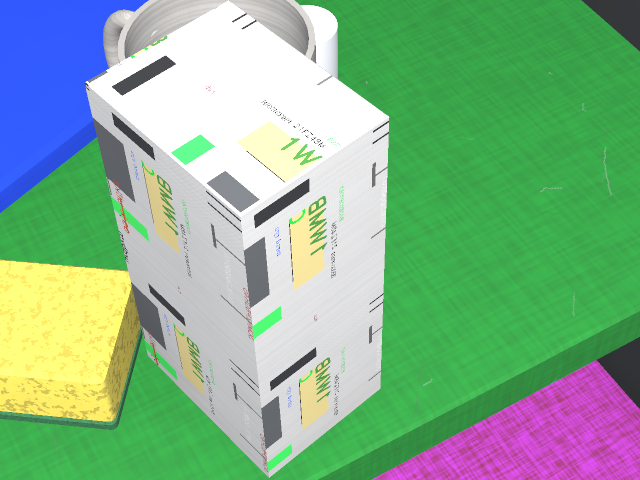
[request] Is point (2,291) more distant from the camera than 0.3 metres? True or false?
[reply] true
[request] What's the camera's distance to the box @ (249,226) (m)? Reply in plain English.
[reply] Somewhere near 0.393 metres.
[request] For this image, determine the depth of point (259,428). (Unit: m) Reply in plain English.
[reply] The camera is 0.492 metres from point (259,428).
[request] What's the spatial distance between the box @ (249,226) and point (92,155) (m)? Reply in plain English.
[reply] Best guess: 0.277 metres.
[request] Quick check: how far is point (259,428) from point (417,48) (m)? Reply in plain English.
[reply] I get 0.293 metres.
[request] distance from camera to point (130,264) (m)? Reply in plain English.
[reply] 0.505 metres from the camera.
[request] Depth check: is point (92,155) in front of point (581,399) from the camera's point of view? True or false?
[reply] true
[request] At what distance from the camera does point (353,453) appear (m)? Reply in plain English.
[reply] Its depth is about 0.527 metres.
